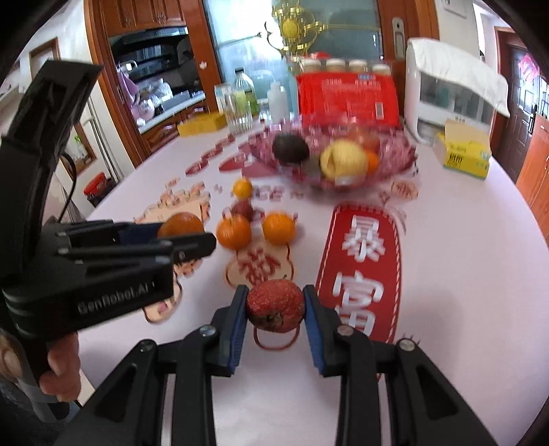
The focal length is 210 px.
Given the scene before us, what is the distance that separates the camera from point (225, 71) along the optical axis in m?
0.611

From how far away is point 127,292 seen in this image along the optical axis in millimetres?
63

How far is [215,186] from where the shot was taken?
0.379 meters

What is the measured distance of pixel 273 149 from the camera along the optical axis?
31.5 centimetres

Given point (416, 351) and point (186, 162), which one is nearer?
point (416, 351)

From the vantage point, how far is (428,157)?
36.3 centimetres

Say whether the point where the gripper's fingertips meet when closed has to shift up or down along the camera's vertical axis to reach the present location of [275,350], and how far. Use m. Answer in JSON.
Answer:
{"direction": "down", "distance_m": 0.071}

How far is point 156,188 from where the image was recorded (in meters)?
0.427

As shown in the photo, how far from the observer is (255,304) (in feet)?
0.325

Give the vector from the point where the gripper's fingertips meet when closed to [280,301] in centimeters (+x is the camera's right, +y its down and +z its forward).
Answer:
(0.1, -0.5, -3.2)

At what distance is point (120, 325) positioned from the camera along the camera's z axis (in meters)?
0.205

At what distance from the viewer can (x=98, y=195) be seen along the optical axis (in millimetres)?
1008

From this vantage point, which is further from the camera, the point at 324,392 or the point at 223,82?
the point at 223,82

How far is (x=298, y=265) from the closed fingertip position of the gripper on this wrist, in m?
0.110

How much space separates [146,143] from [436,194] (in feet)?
5.215

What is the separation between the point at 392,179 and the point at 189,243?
1.123 feet

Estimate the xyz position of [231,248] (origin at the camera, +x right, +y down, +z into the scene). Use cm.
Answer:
(-5.4, 1.4, 25.0)

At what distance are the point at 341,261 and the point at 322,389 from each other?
0.140 m

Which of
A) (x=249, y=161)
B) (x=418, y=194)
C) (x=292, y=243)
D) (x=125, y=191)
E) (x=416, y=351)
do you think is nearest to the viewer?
(x=416, y=351)

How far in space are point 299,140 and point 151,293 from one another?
304 mm

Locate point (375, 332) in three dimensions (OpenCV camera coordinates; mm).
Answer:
(97, 93, 170)

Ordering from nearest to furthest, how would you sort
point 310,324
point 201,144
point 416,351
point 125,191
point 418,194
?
1. point 416,351
2. point 310,324
3. point 418,194
4. point 125,191
5. point 201,144

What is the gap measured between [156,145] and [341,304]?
5.299ft

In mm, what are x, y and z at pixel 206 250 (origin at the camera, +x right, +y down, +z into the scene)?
(-48, 10, 141)

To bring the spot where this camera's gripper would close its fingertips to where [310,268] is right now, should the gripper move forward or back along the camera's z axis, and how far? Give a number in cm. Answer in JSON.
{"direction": "forward", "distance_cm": 10.3}

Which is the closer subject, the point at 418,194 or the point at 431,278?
the point at 431,278

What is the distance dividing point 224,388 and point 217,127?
0.700 meters
